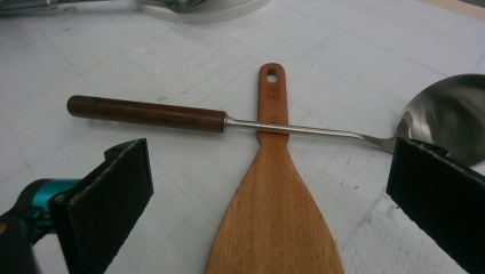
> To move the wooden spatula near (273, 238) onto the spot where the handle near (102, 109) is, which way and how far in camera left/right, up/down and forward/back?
12.7 centimetres left, 8.1 centimetres up, 4.7 centimetres forward.
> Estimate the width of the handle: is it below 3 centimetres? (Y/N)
Y.
